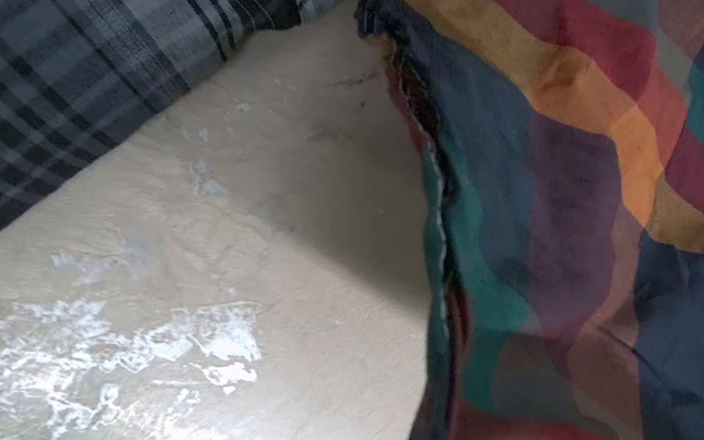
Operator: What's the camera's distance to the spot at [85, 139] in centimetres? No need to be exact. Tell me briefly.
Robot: Estimated at 17 cm.
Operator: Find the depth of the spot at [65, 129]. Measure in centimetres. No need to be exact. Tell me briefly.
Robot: About 16 cm from the camera.
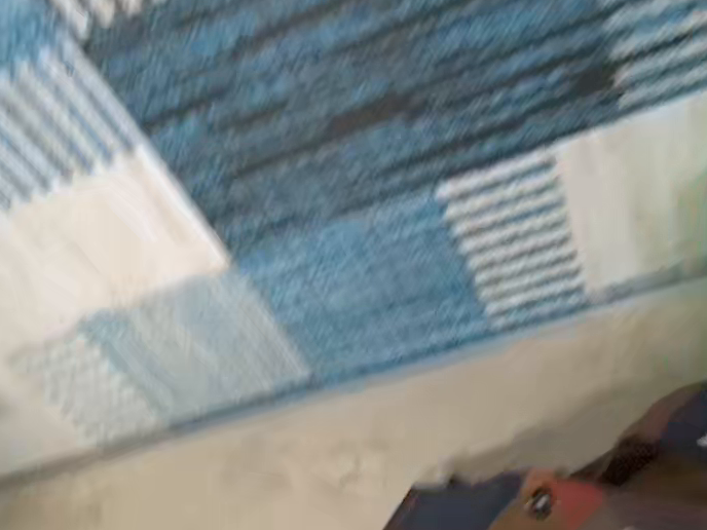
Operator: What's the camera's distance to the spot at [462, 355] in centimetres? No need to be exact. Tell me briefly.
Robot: Estimated at 46 cm.
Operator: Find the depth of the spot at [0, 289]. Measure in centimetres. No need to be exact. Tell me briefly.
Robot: About 49 cm from the camera.
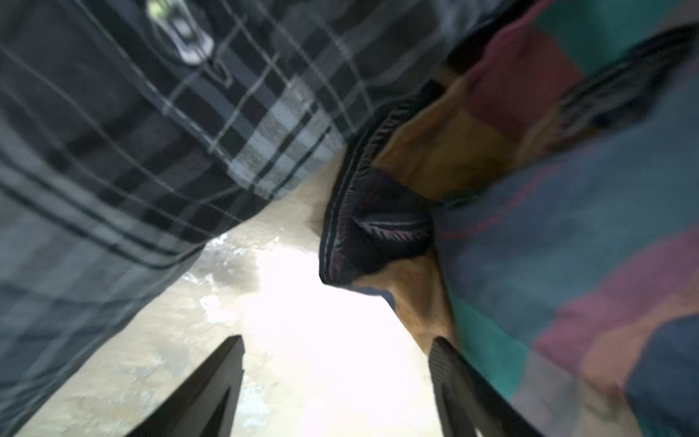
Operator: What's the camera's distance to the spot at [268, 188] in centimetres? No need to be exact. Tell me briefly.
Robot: Estimated at 7 cm.
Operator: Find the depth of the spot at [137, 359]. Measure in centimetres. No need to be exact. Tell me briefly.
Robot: About 12 cm from the camera.
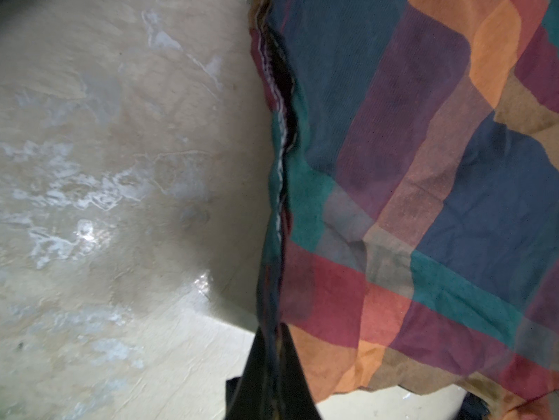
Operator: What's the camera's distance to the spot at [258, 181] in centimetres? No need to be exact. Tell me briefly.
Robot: Estimated at 13 cm.
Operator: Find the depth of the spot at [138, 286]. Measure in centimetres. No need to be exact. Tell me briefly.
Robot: About 12 cm from the camera.
